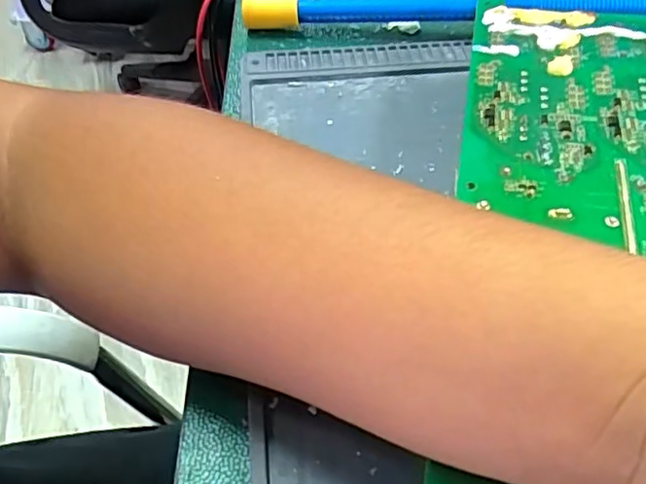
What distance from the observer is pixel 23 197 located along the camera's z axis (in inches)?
8.53

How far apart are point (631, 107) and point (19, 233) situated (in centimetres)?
24.2

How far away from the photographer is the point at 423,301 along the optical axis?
14.0cm

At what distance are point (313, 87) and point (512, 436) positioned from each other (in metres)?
0.238

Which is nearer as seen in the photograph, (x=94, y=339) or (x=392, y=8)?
(x=392, y=8)

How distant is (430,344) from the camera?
0.139 meters

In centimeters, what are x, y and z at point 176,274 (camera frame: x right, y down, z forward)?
(-4.1, 0.9, 17.6)

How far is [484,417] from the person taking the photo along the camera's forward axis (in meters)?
0.137

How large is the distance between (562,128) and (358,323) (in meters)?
0.144

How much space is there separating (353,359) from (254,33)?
10.89 inches

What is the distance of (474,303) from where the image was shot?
0.134 metres

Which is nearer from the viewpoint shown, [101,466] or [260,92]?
[260,92]

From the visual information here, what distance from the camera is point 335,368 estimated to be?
159 mm

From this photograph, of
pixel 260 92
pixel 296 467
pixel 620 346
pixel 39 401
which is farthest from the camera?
pixel 39 401

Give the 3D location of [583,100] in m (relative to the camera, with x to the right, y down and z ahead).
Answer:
(0.110, -0.060, 0.253)

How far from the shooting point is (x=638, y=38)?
0.901 ft

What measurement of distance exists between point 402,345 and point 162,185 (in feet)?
0.292

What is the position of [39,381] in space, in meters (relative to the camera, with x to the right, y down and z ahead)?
(-0.483, 0.237, 1.084)

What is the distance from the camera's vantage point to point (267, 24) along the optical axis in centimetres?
37.1

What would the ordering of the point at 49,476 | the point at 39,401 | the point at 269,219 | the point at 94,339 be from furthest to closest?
the point at 39,401, the point at 94,339, the point at 49,476, the point at 269,219

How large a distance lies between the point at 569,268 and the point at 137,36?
1031 millimetres

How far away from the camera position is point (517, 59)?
274 millimetres

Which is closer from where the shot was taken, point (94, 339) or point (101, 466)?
point (101, 466)
